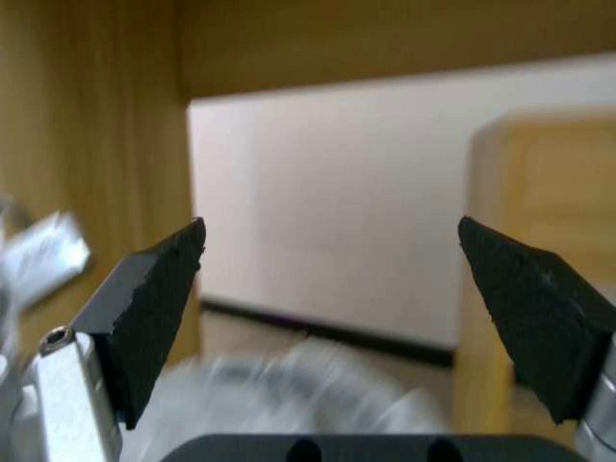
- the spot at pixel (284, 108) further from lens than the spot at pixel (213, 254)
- No.
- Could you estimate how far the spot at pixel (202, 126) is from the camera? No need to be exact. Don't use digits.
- One thousand one hundred thirty-one millimetres.
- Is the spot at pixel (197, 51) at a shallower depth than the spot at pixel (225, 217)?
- Yes.
